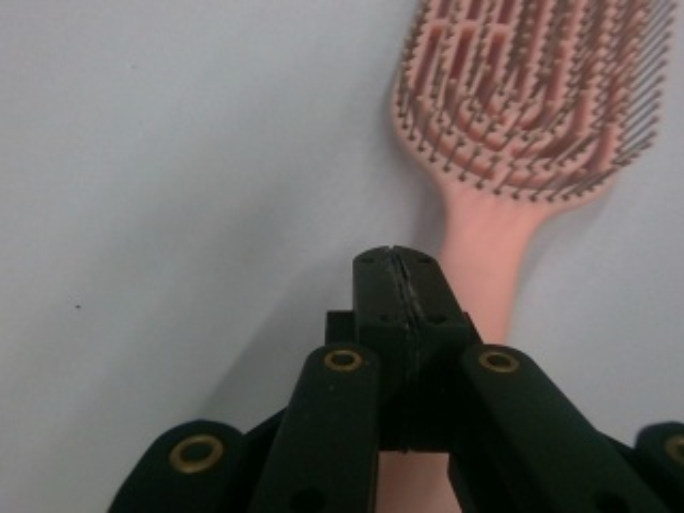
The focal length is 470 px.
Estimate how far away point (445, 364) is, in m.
0.075
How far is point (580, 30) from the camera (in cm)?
13.9
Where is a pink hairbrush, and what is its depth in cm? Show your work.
Location: (524, 105)
Endpoints: (403, 144), (612, 176)
Size in pixels = √((612 - 403)² + (176 - 144)²) = 211 px
Real size ≈ 5.9 cm
Depth = focal length × real size / size in pixels = 470 × 5.9 / 211 = 13.1 cm
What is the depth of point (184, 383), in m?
0.135
